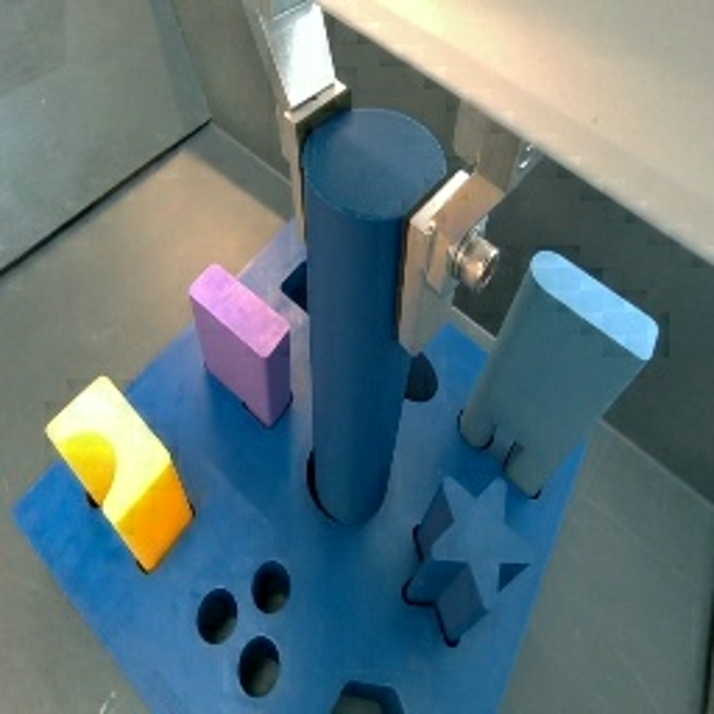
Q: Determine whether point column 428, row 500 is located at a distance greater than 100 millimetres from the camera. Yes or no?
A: yes
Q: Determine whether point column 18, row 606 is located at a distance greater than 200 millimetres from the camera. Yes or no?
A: yes
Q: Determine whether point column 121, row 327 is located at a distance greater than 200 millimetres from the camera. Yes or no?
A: yes
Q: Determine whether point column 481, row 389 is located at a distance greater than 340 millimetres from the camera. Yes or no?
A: no
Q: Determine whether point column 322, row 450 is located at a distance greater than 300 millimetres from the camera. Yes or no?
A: no
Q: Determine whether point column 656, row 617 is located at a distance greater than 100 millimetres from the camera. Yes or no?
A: yes
